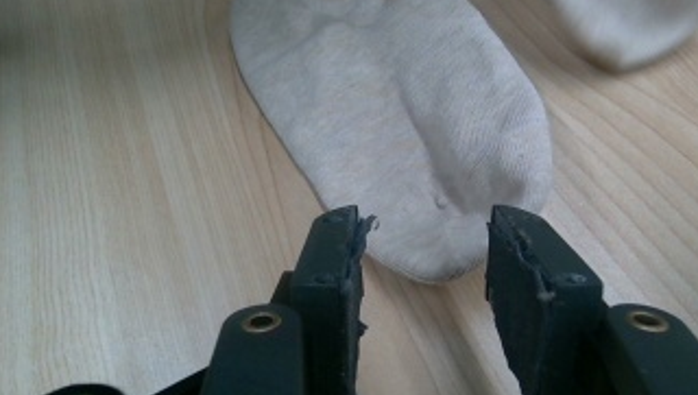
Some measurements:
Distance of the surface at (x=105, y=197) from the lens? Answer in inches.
approximately 7.4 inches
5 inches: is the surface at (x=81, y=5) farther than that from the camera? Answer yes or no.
yes
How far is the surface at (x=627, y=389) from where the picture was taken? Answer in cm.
approximately 5.7 centimetres
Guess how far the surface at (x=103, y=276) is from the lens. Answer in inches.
approximately 6.7 inches
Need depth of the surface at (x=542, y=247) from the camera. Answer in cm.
approximately 8.0 centimetres
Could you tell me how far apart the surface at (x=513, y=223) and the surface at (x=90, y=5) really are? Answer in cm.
approximately 26.1 centimetres
